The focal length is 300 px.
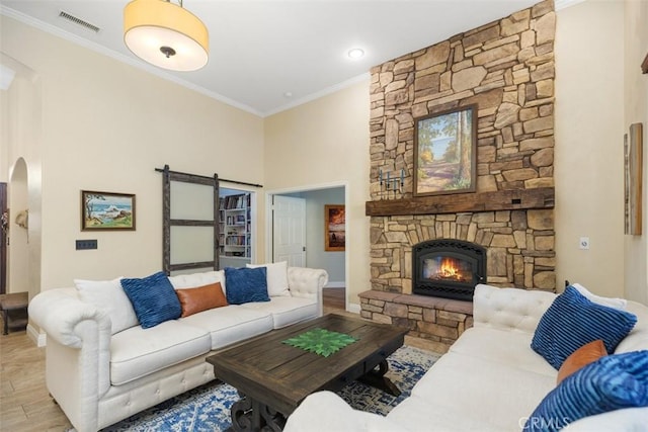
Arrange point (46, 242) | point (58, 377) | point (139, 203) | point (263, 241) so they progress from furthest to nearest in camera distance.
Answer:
point (263, 241)
point (139, 203)
point (46, 242)
point (58, 377)

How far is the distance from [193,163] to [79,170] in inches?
60.7

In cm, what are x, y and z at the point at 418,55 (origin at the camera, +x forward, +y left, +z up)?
(414, -130, 220)

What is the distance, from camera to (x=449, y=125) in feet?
12.7

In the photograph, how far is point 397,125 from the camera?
4320 millimetres

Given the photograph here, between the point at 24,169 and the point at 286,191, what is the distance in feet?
13.1

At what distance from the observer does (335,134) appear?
5.05 m

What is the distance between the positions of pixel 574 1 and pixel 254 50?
3611 millimetres

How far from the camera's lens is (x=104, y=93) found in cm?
390

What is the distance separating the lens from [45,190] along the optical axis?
3396 millimetres

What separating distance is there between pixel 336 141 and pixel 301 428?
14.8 ft

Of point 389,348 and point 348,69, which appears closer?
point 389,348

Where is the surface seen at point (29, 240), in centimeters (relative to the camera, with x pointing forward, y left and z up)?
(372, 362, -30)

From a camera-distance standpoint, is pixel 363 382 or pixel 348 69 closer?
pixel 363 382

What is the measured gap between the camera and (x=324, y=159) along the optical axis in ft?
17.0

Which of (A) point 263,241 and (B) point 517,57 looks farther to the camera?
(A) point 263,241

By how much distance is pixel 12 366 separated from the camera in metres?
2.88

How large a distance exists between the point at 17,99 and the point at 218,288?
4.37 metres

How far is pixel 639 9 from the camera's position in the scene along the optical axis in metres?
2.29

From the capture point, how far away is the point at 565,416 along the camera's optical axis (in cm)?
77

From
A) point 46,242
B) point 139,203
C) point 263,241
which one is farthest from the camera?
point 263,241

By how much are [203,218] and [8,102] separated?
11.6ft

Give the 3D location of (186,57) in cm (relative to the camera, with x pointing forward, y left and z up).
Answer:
(231, 105, 122)
